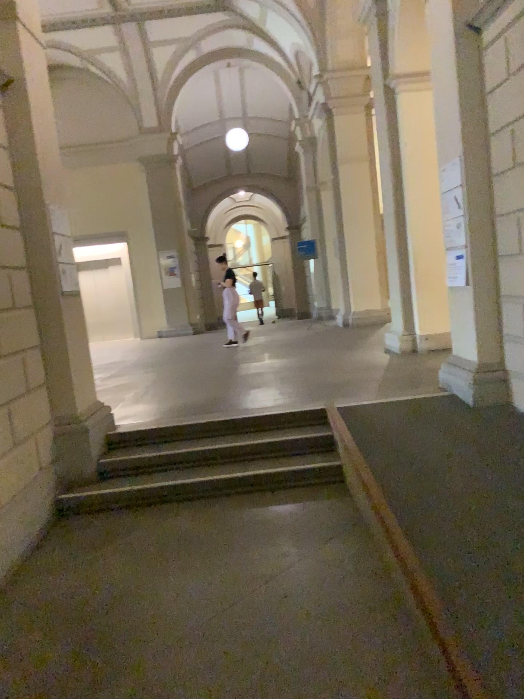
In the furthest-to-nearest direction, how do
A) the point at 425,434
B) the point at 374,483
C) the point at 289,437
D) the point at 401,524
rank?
the point at 289,437 → the point at 425,434 → the point at 374,483 → the point at 401,524

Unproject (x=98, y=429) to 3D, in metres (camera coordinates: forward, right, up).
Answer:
(4.64, -1.32, -0.65)

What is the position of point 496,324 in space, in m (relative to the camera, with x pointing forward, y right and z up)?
(4.18, 1.69, 0.16)

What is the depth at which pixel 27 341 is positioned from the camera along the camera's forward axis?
12.8ft

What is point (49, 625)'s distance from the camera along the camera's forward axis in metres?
2.70

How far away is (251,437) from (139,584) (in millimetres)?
1836

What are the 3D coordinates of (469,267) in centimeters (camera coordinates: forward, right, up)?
(434, 154, 60)

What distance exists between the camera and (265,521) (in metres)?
3.58

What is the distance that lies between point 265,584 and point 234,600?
7.4 inches

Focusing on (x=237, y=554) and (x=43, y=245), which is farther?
(x=43, y=245)

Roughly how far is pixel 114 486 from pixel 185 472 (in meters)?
0.52

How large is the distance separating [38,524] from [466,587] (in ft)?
8.65

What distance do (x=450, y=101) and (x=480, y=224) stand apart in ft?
3.09

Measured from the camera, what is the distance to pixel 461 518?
9.19ft

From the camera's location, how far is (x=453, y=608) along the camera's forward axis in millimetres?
2186

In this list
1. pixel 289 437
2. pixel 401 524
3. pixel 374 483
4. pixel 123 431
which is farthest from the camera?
pixel 123 431

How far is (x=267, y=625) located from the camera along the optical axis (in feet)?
8.23

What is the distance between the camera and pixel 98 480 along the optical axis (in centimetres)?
438

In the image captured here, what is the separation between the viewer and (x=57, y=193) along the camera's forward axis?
176 inches

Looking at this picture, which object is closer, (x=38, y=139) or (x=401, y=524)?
(x=401, y=524)

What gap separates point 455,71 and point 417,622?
3.65 m

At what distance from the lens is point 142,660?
237 centimetres

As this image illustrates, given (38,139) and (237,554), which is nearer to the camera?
(237,554)
